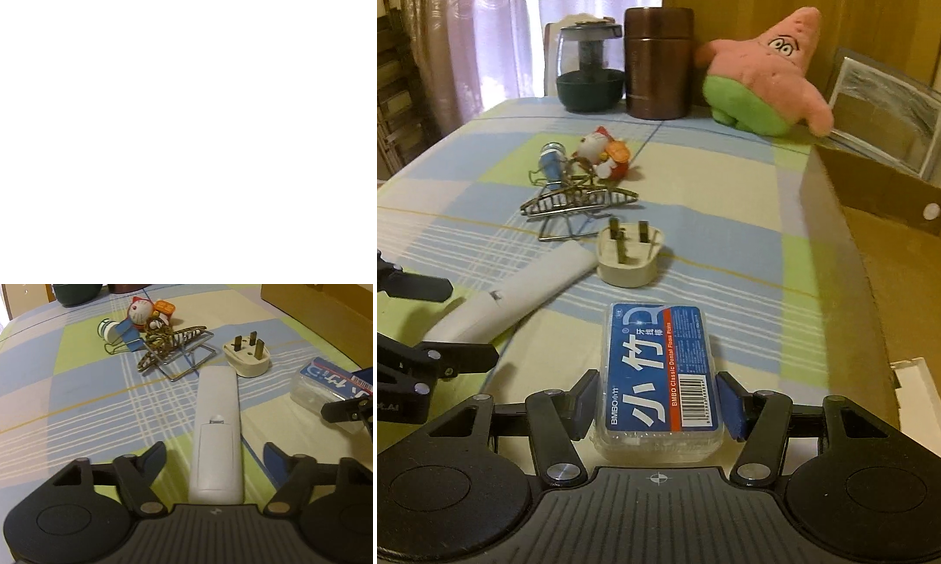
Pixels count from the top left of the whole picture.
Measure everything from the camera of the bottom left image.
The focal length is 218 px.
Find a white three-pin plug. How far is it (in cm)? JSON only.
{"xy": [247, 359], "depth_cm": 22.7}
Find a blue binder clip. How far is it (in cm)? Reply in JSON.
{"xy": [128, 339], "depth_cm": 25.3}
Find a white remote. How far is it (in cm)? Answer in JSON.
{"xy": [216, 417], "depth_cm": 18.1}
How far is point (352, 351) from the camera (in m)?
0.259
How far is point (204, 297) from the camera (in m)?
0.387
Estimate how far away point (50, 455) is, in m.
0.153
